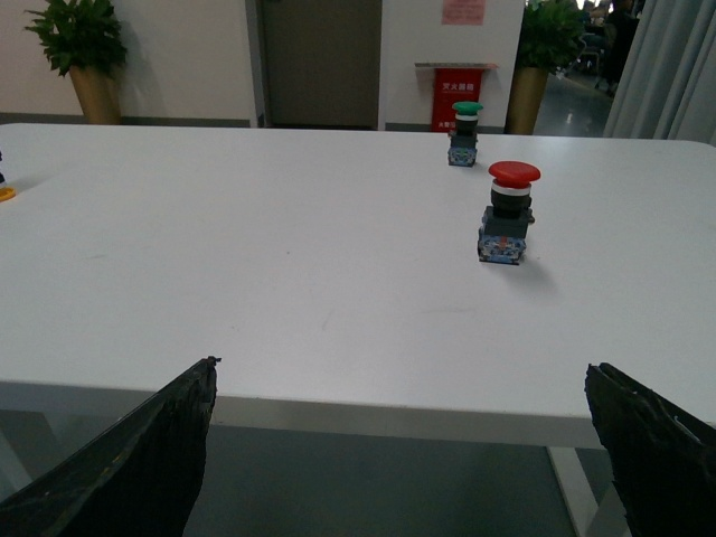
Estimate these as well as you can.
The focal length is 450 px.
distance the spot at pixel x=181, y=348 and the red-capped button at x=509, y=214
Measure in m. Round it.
Best guess: 0.26 metres.

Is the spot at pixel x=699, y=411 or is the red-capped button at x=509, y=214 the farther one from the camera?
The red-capped button at x=509, y=214, it's more distant.

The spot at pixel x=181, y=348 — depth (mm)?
It's 279 millimetres away.

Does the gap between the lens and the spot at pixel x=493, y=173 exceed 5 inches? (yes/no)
Yes

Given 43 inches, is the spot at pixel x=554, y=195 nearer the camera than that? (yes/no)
Yes

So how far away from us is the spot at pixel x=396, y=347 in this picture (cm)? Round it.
Maybe 28 centimetres.

